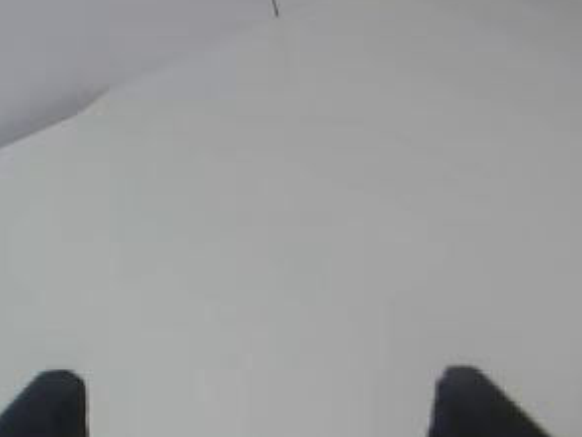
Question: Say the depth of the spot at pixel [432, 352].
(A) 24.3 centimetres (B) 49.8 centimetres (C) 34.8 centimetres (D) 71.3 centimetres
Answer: (B)

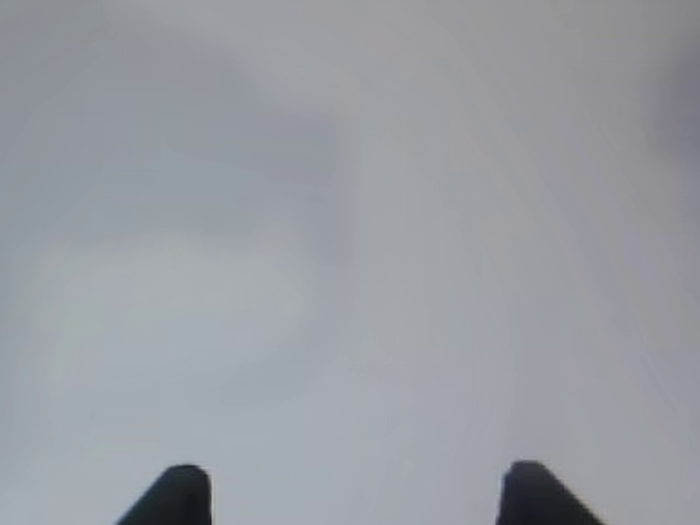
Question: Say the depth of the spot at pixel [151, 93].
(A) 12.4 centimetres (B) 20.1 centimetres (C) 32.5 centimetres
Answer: (C)

